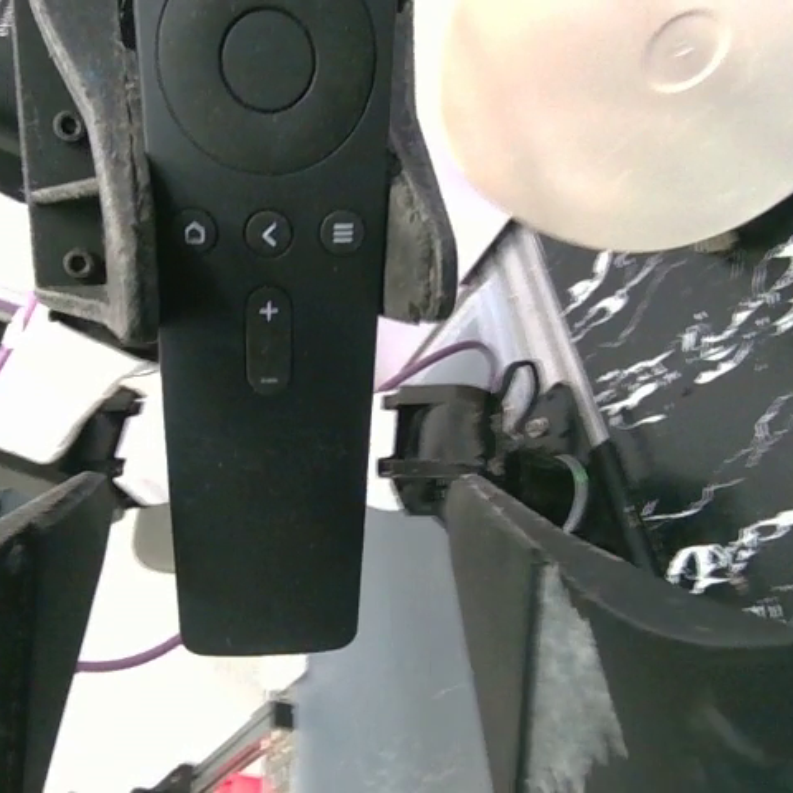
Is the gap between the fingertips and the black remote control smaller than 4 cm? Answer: no
